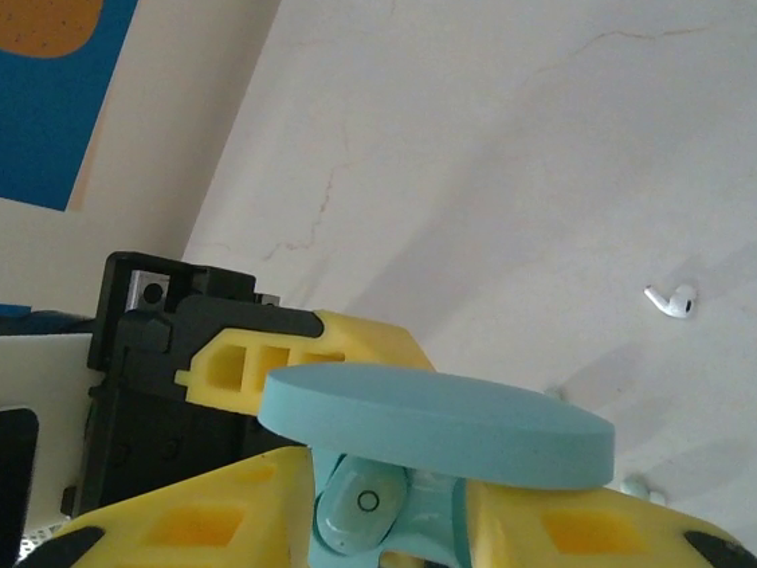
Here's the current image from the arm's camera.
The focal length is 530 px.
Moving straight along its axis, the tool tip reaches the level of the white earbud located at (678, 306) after 23.0cm.
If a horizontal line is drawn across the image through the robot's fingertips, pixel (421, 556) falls below it.
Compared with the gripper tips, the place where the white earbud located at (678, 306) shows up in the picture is higher.
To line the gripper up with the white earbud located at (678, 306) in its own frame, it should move 18.9cm right and 9.4cm down.
